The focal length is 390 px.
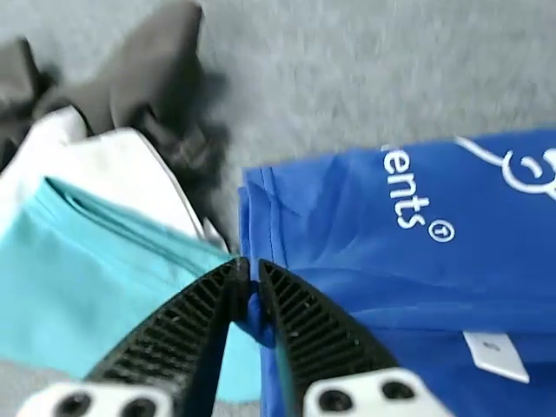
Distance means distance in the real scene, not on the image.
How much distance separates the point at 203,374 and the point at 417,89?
7.71 inches

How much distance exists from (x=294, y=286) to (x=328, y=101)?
148 mm

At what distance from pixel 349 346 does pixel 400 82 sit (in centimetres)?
17.9

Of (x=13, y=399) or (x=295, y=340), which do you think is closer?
(x=295, y=340)

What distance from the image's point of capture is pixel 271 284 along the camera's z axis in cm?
11.5

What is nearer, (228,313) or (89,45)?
(228,313)

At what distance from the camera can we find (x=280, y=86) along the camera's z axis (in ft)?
0.79

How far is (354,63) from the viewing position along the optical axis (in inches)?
9.14

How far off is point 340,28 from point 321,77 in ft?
0.11

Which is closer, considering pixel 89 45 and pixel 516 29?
pixel 516 29

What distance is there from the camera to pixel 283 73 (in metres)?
0.24

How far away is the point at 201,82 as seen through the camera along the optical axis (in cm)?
25.3

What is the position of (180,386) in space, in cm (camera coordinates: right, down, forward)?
(-1.7, 3.6, 7.8)

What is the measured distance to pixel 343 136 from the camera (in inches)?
8.96

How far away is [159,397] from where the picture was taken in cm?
7.2

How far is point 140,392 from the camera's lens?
7.3cm

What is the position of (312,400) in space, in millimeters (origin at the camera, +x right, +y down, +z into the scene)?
(8, 35, 71)
